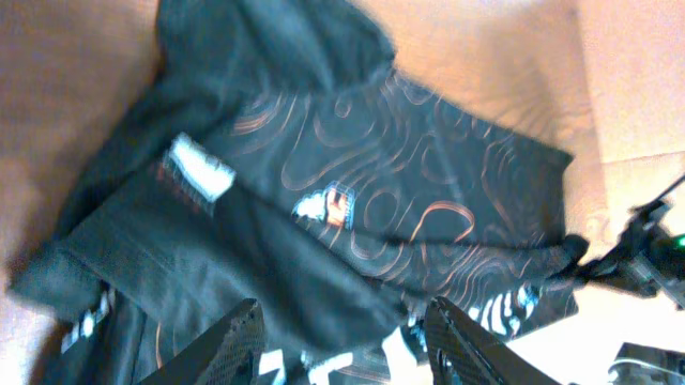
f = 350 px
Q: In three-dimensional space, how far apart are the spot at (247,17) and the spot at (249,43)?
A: About 1.8cm.
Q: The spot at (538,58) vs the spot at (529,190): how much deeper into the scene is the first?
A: About 7.8cm.
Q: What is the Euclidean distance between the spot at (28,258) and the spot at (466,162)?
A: About 38.4cm.
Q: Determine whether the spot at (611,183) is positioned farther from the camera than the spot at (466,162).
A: Yes.
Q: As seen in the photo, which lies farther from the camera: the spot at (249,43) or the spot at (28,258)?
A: The spot at (249,43).
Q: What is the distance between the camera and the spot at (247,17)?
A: About 23.3cm.
